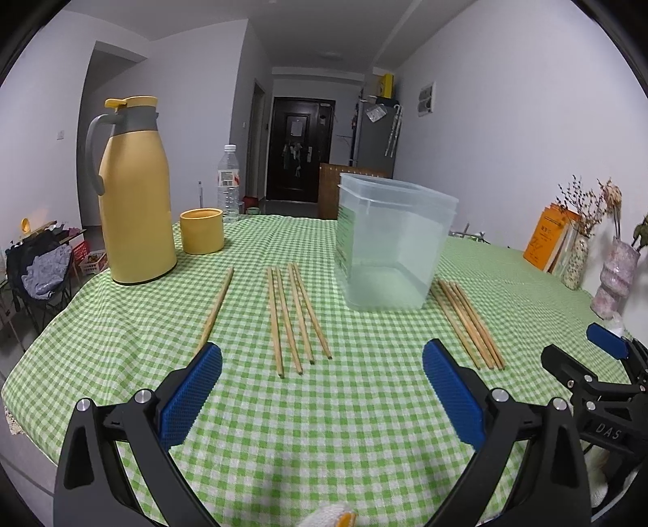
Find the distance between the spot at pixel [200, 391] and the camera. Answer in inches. 3.3 inches or so.
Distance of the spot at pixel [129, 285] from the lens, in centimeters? Depth: 33.0 centimeters.
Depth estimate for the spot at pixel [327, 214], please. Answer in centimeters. 140.8 centimeters.
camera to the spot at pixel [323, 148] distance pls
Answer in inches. Approximately 173.8 inches.
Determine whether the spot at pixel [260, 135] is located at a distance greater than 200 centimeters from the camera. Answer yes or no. Yes
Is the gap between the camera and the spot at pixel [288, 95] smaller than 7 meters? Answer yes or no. Yes
